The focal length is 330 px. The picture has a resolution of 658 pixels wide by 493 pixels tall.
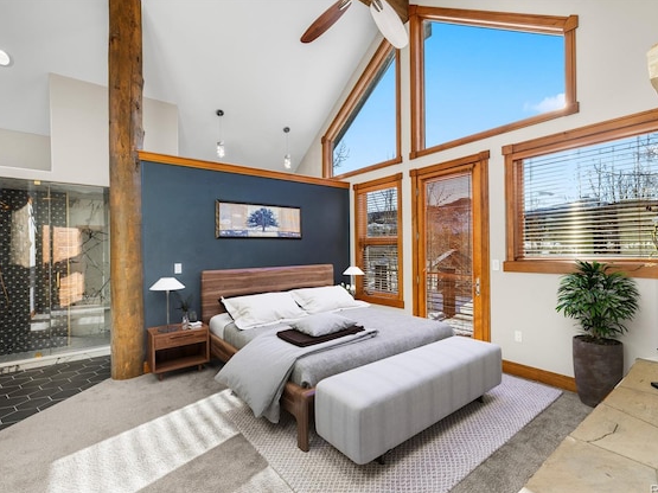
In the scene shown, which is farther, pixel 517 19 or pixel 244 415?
pixel 517 19

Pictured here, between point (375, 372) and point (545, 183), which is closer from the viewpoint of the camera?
point (375, 372)

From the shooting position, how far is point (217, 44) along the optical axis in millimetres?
4386

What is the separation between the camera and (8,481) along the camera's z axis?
2.05 metres

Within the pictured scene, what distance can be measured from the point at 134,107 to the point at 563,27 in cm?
447

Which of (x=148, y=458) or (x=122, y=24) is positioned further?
(x=122, y=24)

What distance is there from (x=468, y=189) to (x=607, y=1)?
1.95 meters

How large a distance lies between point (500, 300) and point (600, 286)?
3.27 ft

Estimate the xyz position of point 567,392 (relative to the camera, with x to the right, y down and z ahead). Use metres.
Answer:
(2.21, 1.36, 2.89)

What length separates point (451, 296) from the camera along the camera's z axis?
4.03 m

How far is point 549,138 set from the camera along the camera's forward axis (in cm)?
307

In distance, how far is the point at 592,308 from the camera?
252cm

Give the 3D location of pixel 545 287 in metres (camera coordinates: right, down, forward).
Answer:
(2.15, 0.41, 3.10)

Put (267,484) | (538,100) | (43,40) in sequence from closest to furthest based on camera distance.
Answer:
(267,484)
(538,100)
(43,40)

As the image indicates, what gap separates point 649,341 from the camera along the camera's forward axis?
8.24ft

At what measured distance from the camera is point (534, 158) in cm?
323

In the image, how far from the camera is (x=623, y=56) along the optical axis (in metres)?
2.63

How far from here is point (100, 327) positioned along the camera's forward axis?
4.52 metres

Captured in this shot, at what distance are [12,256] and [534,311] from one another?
19.2 feet

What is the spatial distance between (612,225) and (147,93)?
228 inches

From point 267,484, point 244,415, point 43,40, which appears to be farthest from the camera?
point 43,40

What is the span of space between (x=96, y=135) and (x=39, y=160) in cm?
104

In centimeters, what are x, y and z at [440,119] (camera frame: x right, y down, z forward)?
(148, -167, 421)
